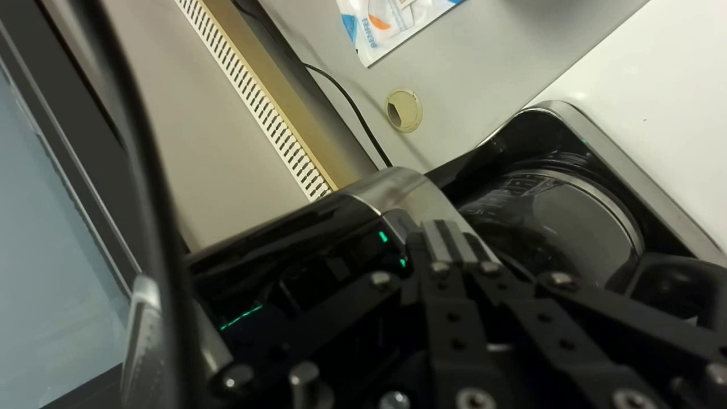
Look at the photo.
How far into the scene is the spot at (468, 87), counting from the camera? Report lengths in m. Leave out the unit. -> 0.615
What distance is there between the spot at (615, 181) and the spot at (584, 380)? Report lengths in m. Leave out the unit. -> 0.312
distance from camera to the spot at (440, 342)? Report lengths in m. Leave out the unit. -> 0.090
Estimate the camera's range to the spot at (584, 380). Report lengths in m. Leave out the unit. -> 0.076
I'd like the distance from the camera to the spot at (467, 44). Report lengths in m. Leave out the unit. -> 0.593
